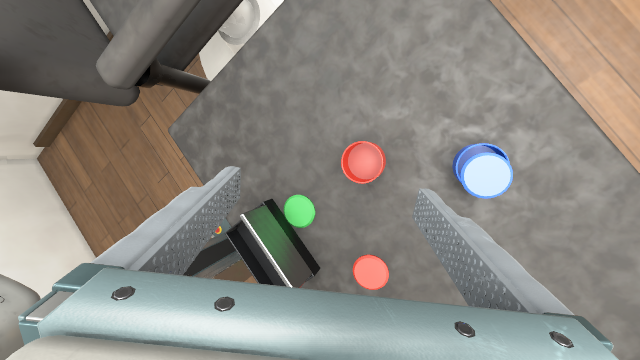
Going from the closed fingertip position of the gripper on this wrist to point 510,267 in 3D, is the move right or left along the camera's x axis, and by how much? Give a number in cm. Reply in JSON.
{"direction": "right", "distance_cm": 7.3}

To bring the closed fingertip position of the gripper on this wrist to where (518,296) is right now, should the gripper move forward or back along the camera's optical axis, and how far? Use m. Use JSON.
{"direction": "back", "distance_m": 0.107}

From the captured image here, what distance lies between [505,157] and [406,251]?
0.923 ft

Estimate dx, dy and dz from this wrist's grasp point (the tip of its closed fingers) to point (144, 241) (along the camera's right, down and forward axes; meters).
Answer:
(-0.071, 0.013, -0.103)

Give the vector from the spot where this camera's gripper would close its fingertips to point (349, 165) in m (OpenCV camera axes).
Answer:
(0.063, -0.044, 0.460)

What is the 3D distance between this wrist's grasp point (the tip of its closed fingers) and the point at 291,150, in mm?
519

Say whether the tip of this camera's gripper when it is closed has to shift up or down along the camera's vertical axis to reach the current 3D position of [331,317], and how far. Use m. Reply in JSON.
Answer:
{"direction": "down", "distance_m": 0.023}

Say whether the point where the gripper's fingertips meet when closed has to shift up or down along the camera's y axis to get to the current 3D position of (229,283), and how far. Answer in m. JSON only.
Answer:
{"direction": "down", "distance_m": 0.018}

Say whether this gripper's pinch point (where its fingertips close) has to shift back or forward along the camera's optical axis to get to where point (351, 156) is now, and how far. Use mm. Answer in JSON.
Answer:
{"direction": "forward", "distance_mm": 456}

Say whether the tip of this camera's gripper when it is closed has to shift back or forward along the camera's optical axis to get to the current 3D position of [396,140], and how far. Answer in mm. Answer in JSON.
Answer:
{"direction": "forward", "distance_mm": 422}

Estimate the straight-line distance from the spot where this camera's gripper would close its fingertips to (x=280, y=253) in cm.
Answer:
44.6

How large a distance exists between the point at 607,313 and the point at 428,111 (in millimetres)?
516

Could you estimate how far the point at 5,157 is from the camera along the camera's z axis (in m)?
2.123

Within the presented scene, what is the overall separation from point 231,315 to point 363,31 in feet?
2.222

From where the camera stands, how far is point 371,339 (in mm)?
63

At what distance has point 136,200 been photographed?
2007 mm

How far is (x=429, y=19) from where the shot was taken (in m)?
0.583

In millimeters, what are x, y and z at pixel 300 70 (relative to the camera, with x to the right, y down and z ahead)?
(-47, -264, 683)

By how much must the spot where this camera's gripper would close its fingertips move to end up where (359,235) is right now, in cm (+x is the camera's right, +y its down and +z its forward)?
(8.9, 12.4, 47.4)

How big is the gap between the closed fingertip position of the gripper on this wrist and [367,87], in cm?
49.2
